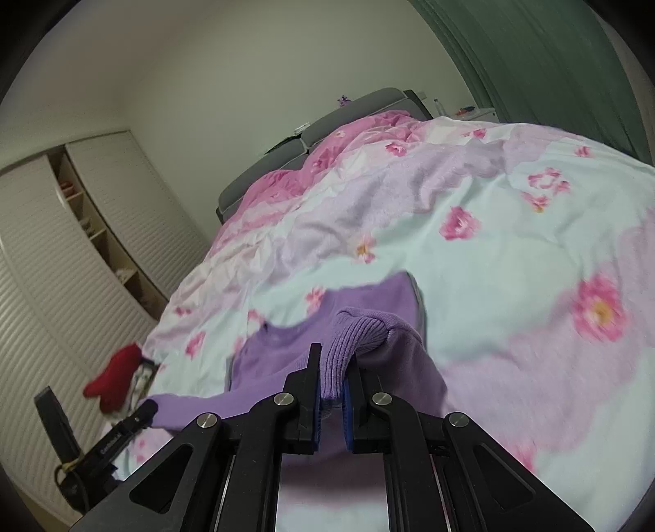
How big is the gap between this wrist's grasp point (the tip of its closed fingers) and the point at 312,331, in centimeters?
21.8

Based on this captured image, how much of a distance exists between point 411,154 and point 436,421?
49.1 cm

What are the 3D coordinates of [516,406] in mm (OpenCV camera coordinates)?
(160, 107, 153)

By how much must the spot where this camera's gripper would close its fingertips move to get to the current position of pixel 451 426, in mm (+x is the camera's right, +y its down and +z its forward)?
(36, 7, -68)

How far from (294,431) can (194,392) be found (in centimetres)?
46.7

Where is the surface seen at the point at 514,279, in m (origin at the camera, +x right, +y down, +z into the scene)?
(0.206, -0.002, 0.228)

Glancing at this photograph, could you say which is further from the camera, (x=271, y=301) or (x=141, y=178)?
(x=141, y=178)

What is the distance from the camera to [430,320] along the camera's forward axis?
0.895 ft

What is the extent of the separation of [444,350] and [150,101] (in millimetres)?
3053

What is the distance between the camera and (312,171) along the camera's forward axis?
1044 mm

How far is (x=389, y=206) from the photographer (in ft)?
1.359

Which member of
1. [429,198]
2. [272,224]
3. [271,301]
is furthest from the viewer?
[272,224]

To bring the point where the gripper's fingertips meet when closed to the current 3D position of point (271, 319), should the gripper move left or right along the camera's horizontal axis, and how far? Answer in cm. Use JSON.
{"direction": "left", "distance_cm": 10.3}

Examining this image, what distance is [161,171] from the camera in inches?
78.85

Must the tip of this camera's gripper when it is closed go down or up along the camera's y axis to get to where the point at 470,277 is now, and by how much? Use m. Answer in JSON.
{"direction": "up", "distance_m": 0.041}

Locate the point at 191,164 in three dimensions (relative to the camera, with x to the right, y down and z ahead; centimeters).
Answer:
(-135.0, -114.3, 199.8)

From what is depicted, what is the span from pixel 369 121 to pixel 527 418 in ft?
3.824

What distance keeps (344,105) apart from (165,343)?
1.964m

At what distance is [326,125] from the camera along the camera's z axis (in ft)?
5.457

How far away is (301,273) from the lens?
0.467 metres

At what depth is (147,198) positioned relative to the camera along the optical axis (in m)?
1.794

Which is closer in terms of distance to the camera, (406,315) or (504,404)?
(504,404)

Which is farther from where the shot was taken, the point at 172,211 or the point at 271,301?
the point at 172,211

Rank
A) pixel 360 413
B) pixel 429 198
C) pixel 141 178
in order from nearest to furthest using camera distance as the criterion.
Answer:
pixel 360 413 < pixel 429 198 < pixel 141 178

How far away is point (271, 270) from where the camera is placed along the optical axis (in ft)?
1.621

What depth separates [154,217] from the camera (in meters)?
1.820

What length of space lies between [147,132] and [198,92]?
2.336 ft
